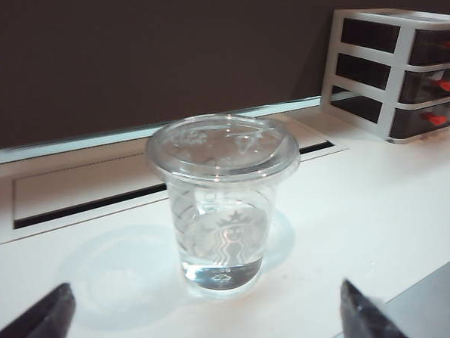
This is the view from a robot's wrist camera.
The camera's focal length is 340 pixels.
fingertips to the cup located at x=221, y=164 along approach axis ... 10 cm
